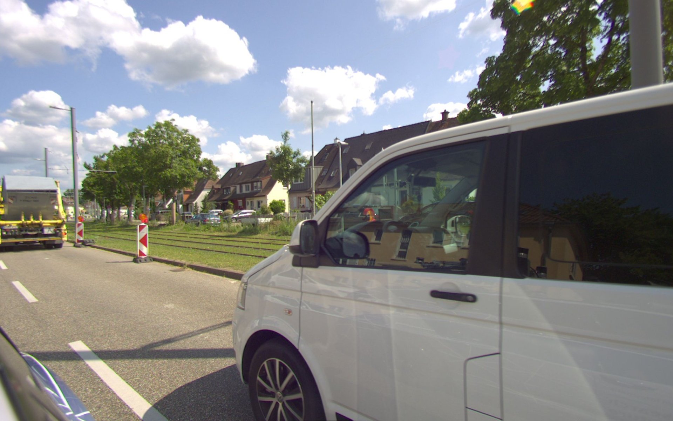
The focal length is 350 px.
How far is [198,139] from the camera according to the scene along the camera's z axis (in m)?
38.0

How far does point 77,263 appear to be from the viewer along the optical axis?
11.4 meters

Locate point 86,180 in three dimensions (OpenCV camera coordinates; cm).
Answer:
(-4509, -516, 6435)

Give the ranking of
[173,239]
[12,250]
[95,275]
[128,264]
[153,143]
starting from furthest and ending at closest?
[153,143] → [173,239] → [12,250] → [128,264] → [95,275]

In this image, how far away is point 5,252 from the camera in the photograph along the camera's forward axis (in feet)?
49.2

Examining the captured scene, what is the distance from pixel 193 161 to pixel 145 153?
476 cm

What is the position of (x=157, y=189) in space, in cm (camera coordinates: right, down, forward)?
(-2303, -248, 4623)

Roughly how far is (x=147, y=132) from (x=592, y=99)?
3940cm

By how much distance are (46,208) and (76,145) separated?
10.7 meters

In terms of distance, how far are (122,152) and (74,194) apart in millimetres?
22213

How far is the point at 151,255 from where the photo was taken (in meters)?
12.1

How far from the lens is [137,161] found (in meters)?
43.1

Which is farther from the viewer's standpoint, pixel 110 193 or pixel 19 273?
pixel 110 193

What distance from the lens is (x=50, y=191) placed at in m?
17.4

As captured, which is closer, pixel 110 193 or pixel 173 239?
pixel 173 239

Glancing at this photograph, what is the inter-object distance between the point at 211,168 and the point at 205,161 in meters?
1.31

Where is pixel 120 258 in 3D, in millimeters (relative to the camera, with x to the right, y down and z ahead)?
(-7636, 1717, 12655)

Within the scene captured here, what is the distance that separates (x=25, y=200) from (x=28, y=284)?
949cm

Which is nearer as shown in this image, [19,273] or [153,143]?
[19,273]

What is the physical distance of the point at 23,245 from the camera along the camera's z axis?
15.8 metres

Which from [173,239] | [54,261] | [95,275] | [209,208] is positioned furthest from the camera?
[209,208]

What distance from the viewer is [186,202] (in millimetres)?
76403

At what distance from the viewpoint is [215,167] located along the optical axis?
38.6m
